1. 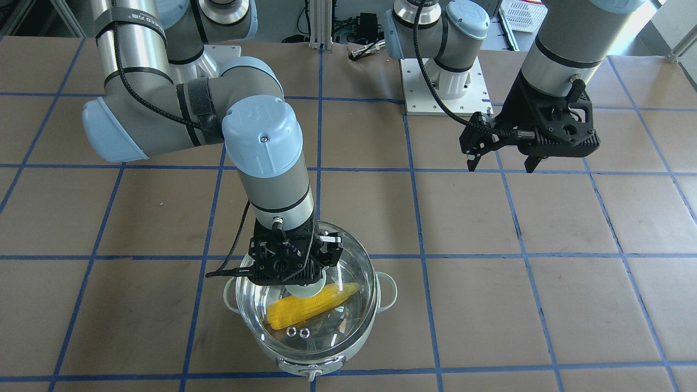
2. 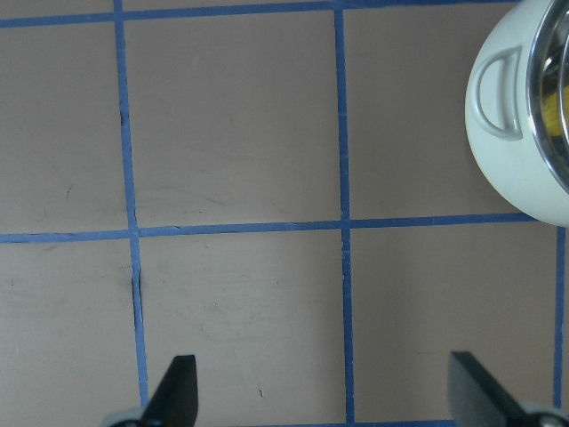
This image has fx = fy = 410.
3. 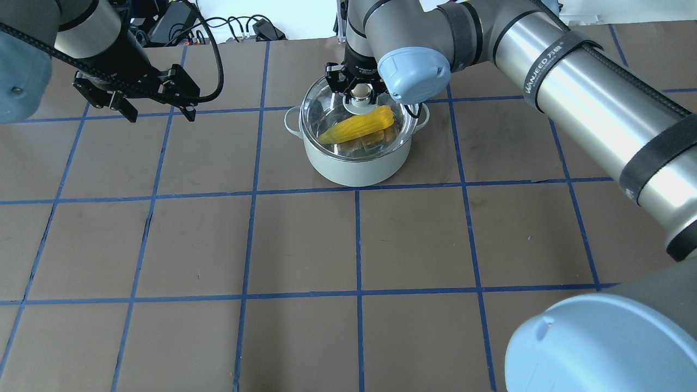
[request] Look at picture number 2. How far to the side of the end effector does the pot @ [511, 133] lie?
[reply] 17.0 centimetres to the right
